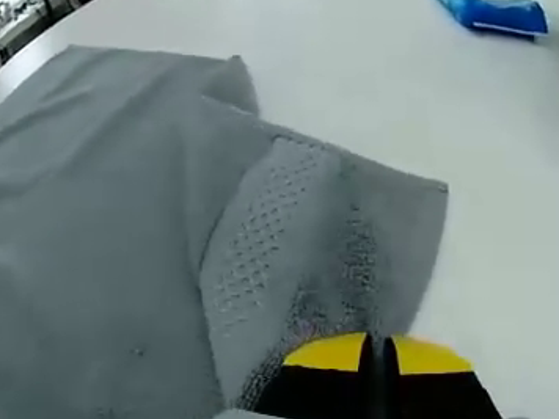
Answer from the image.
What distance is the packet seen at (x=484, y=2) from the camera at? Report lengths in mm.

~255mm

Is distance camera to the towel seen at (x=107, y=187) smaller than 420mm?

yes

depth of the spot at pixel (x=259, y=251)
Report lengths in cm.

~13cm

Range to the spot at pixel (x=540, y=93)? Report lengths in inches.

~8in

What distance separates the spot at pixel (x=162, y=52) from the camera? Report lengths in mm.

~327mm

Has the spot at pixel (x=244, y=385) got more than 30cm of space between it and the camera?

no

